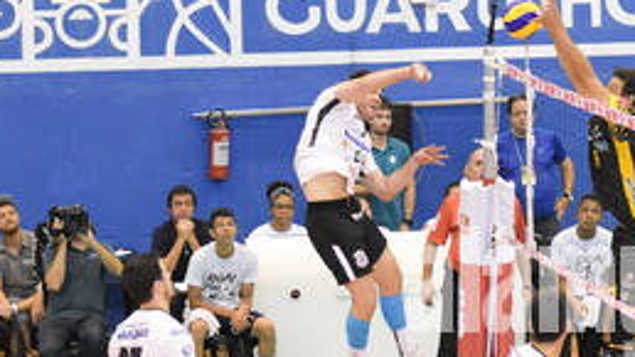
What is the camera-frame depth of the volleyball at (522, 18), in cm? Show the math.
Edges: (502, 20), (541, 20)
True size parallel to the image plane ≈ 26.3 cm
Apparent size = 541 - 502 = 39 px
Focal length ≈ 1680 px
Distance = focal length · true size / apparent size = 1680 · 26.3 / 39 = 1132.9 cm
